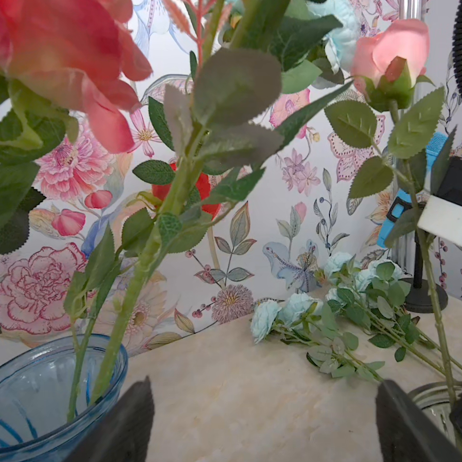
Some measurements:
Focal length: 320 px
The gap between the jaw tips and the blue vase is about 0.22m.
